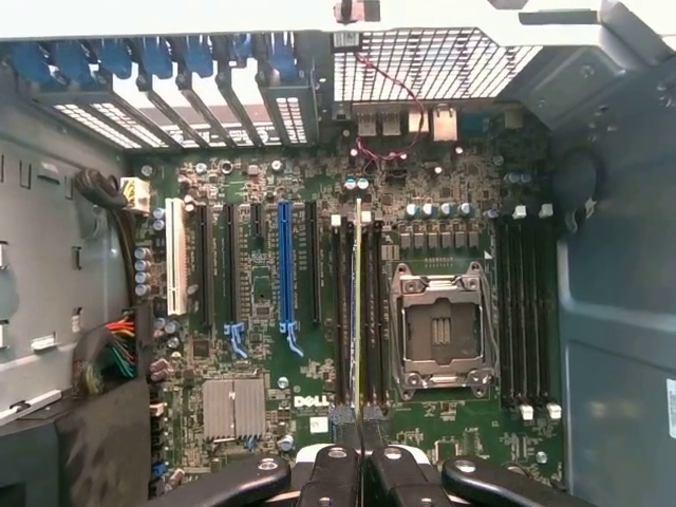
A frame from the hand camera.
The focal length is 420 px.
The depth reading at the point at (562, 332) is 315 millimeters.
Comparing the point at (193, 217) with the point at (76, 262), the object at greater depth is the point at (193, 217).
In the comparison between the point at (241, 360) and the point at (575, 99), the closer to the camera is the point at (575, 99).
